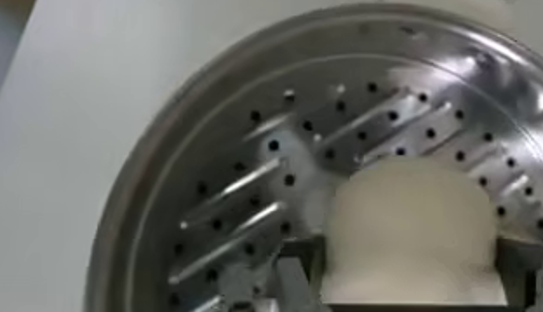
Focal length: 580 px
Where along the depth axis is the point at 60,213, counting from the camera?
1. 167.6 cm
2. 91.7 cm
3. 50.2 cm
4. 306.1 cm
3
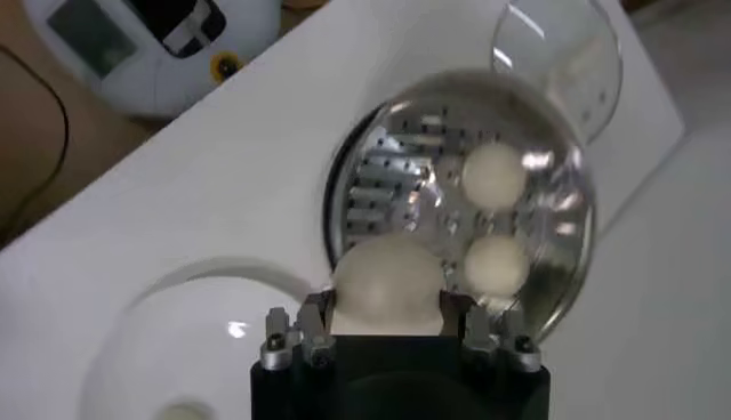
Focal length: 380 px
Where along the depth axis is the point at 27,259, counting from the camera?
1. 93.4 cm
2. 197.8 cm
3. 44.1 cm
3
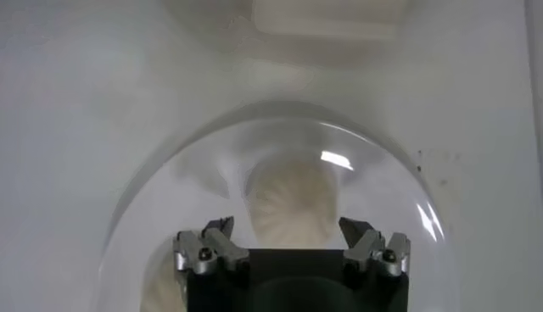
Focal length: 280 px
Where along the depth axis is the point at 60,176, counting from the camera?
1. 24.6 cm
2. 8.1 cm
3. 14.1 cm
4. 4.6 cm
1
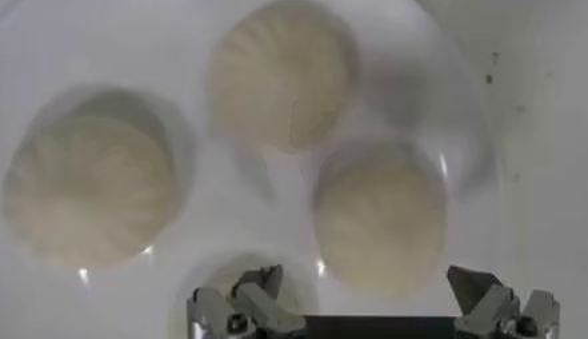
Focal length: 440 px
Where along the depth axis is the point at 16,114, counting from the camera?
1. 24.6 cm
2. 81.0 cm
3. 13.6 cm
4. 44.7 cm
1
